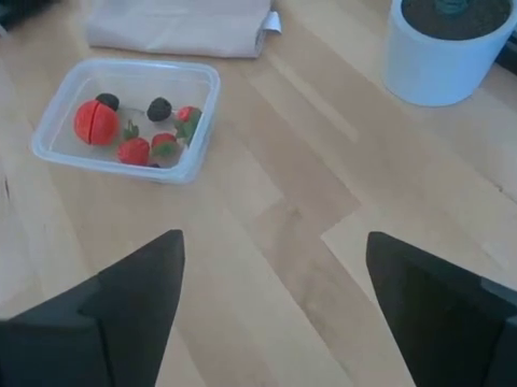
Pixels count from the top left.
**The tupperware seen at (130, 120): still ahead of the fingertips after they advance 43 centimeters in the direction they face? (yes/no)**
No.

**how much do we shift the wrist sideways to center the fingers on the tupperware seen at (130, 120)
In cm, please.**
left 13.3

